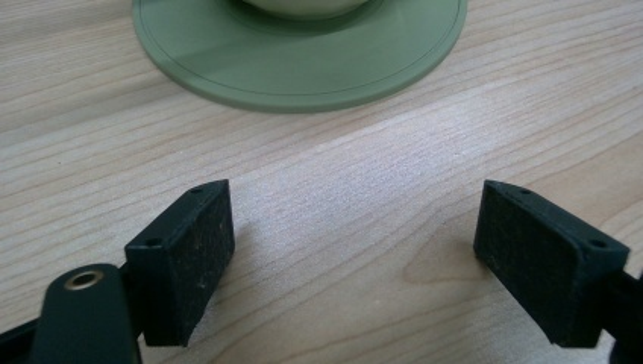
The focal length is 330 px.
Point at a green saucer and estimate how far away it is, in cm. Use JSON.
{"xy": [258, 61], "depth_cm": 13.5}
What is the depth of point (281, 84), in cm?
13.0
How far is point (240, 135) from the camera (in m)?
0.123
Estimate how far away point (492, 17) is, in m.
0.155
